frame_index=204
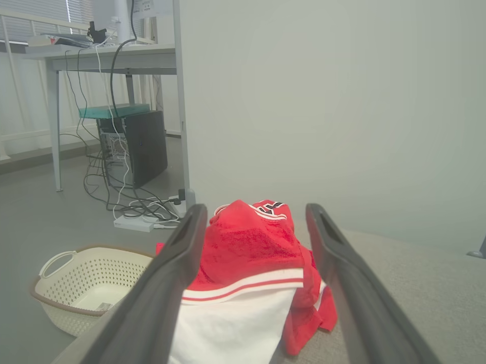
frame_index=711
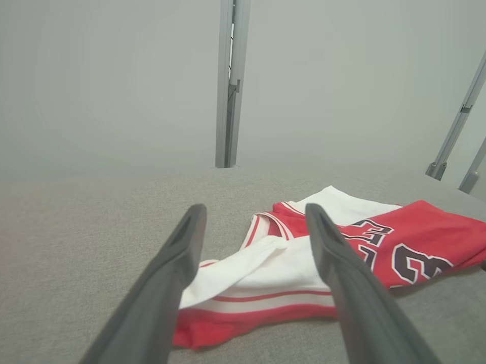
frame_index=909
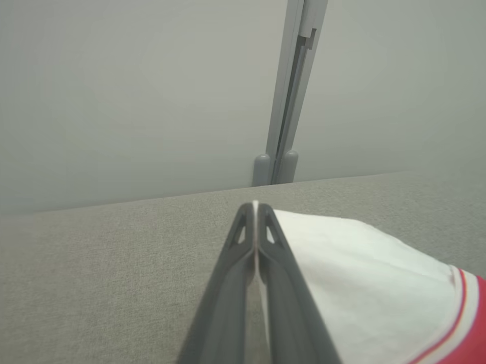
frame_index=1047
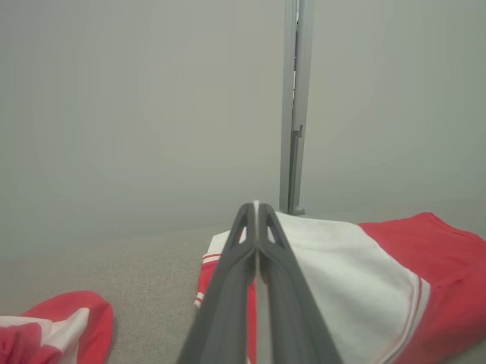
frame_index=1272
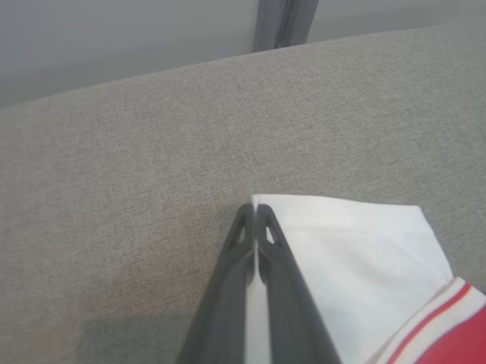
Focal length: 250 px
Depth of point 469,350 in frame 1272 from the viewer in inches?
approximately 4 in
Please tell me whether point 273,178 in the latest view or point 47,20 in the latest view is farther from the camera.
point 47,20 in the latest view
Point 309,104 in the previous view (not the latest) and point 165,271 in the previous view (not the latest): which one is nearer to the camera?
point 165,271 in the previous view (not the latest)
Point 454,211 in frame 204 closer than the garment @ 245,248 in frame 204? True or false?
false
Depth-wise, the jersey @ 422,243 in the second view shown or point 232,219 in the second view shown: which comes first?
the jersey @ 422,243 in the second view shown
